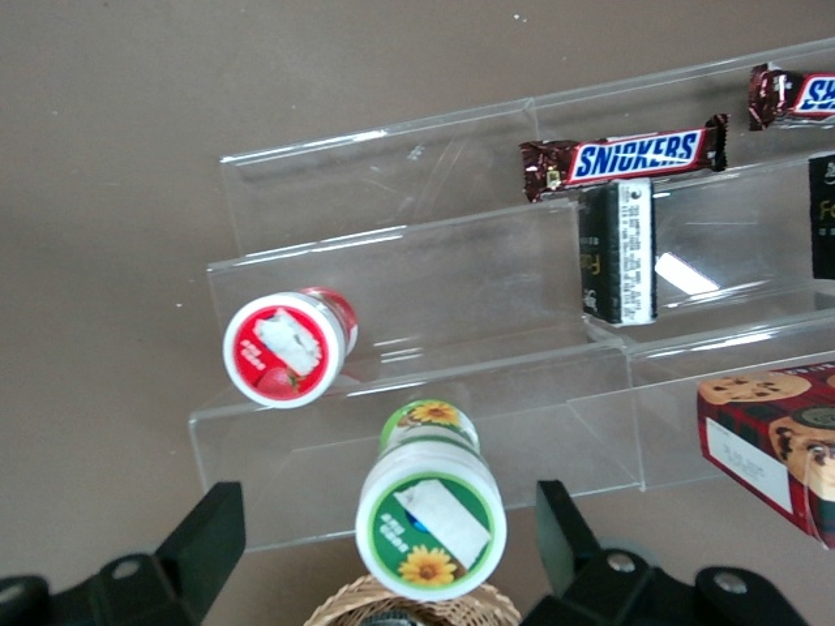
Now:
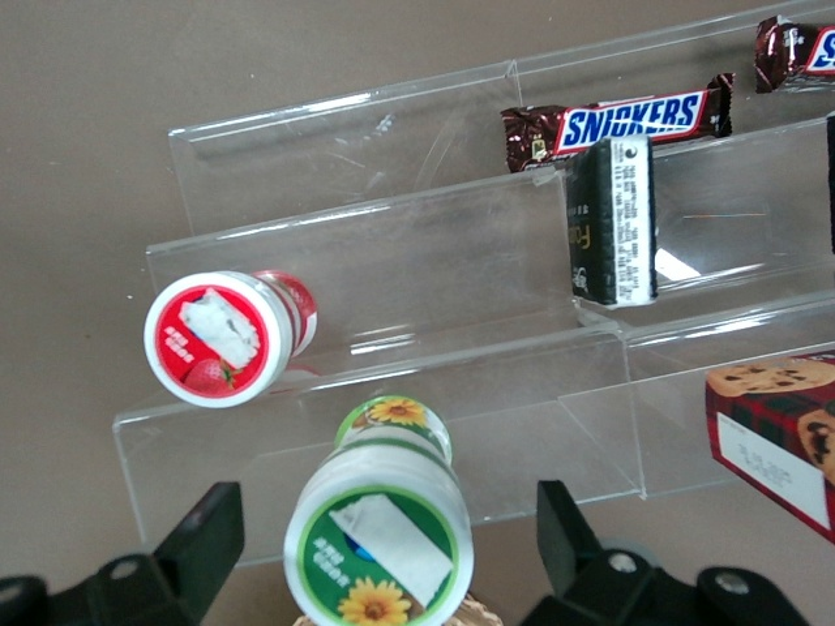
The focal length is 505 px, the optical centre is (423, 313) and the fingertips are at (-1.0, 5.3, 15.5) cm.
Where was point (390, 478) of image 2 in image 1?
[442, 467]
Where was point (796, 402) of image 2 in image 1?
[770, 410]
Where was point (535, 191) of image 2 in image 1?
[550, 219]
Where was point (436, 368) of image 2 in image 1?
[466, 377]
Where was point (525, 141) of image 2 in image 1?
[541, 171]
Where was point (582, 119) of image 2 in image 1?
[593, 153]
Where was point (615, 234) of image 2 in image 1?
[621, 263]
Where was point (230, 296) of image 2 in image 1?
[297, 315]
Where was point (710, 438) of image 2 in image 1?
[700, 439]
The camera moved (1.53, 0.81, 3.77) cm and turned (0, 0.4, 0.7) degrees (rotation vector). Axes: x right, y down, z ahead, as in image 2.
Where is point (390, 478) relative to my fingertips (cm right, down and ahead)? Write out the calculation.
Match in image 1: (442, 467)
Lens distortion: small
With the camera's turn undone = (442, 467) rotated by (0, -0.4, -0.7) degrees = (440, 467)
Shift in x = 440 - 390 = 50 px
Pixels from centre = 440 - 423 = 17 px
Depth = (focal length * move right - pixels from centre * move ahead) / shift = (505 * 1.53 - 17 * 3.77) / 50 = (772.65 - 64.09) / 50 = 708.56 / 50 = 14.2 cm
Right of the camera = (x - centre x) * depth / focal length = (390 - 423) * 14.2 / 505 = -0.9 cm
Down from the camera = (y - centre y) * depth / focal length = (478 - 313) * 14.2 / 505 = 4.6 cm
Offset = (right, down, depth) - fingertips = (-0.9, 4.6, 14.2) - (-1.0, 5.3, 15.5) = (0.1, -0.7, -1.3) cm
Would closing now pinch that exact spot? yes
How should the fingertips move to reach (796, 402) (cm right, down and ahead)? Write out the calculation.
Match in image 1: (770, 410)
Lens distortion: small
With the camera's turn undone = (770, 410) rotated by (0, -0.4, -0.7) degrees = (766, 405)
Shift in x = 766 - 796 = -30 px
Pixels from centre = 766 - 423 = 343 px
Depth = (focal length * move right - pixels from centre * move ahead) / shift = (505 * 1.53 - 343 * 3.77) / (-30) = (772.65 - 1293.11) / (-30) = -520.46 / (-30) = 17.3 cm
Right of the camera ≈ 13.0 cm
Down from the camera ≈ 3.1 cm
Offset = (right, down, depth) - fingertips = (13.0, 3.1, 17.3) - (-1.0, 5.3, 15.5) = (14.0, -2.2, 1.8) cm
Would closing now pinch that exact spot? no
